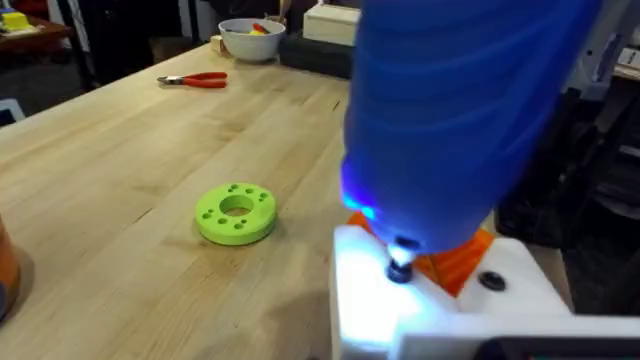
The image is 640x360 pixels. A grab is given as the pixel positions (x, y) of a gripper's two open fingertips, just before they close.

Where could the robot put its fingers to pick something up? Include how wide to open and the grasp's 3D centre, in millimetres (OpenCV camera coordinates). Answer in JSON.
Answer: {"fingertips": [[234, 215], [243, 257]], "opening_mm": 65, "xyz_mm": [-83, 54, 387]}

